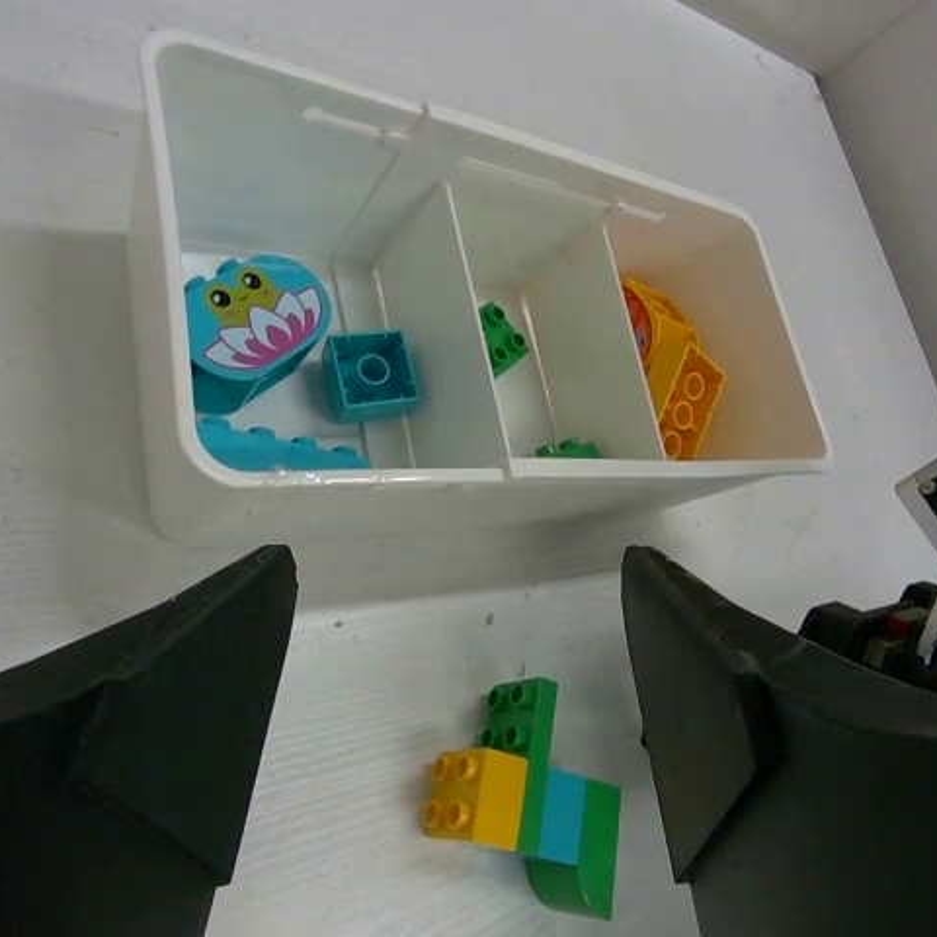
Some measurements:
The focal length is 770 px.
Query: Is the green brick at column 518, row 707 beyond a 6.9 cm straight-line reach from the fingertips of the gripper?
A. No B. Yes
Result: B.
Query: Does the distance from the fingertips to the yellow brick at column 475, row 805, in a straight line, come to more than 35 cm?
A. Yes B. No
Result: B.
